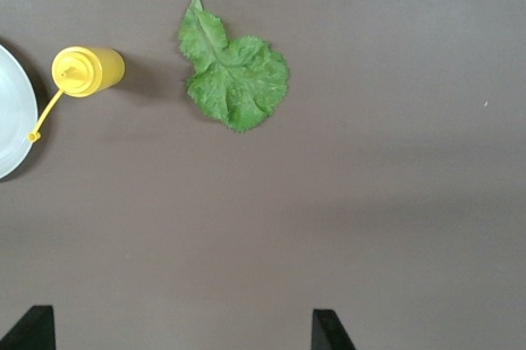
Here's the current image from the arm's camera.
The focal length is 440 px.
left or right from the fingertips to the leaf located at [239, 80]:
Right.
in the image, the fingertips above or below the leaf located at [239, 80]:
Below.
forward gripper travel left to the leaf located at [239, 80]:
39.3 cm.
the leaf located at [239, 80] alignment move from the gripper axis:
Right: 4.4 cm, up: 11.2 cm.
